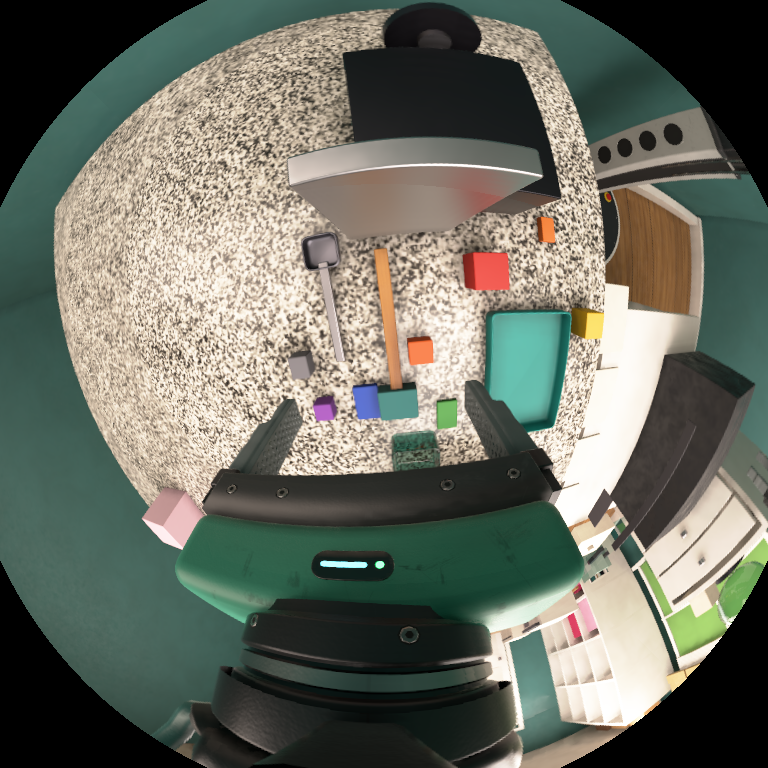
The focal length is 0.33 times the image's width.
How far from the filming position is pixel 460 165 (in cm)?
9.1

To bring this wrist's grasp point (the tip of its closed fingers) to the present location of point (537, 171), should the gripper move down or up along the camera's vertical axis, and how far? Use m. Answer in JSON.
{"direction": "up", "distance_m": 0.130}

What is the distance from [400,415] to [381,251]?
0.243m

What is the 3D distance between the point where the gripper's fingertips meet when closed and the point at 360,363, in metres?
0.234

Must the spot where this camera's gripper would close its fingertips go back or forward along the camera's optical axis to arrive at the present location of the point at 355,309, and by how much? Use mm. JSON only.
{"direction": "forward", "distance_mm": 192}

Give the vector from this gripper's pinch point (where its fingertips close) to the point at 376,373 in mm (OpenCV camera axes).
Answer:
(-9, -29, 234)

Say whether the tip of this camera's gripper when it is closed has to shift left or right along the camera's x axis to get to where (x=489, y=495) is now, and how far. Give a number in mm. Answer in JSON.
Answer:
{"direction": "right", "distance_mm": 32}

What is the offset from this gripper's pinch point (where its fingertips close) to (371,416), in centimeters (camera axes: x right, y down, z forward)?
(-1.8, 4.1, 25.3)

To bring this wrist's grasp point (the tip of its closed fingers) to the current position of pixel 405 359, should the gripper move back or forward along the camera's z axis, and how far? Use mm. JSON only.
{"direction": "forward", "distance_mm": 224}

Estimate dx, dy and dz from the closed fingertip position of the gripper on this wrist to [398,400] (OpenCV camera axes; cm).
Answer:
(2.5, 1.2, 21.9)

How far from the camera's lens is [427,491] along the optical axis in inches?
2.62

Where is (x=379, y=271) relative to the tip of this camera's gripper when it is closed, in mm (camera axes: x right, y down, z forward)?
(-3, -162, 153)

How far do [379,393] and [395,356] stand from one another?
0.060 metres

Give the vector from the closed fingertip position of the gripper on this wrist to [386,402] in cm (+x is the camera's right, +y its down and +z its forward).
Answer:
(0.7, 1.6, 22.1)

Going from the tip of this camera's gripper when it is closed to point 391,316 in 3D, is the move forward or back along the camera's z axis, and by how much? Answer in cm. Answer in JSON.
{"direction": "forward", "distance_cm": 17.7}

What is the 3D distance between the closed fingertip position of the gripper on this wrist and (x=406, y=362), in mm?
234

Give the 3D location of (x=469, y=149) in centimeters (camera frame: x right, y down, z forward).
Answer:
(4.4, -12.1, 8.6)

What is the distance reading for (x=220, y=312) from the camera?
0.354m

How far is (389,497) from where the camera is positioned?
0.217 feet
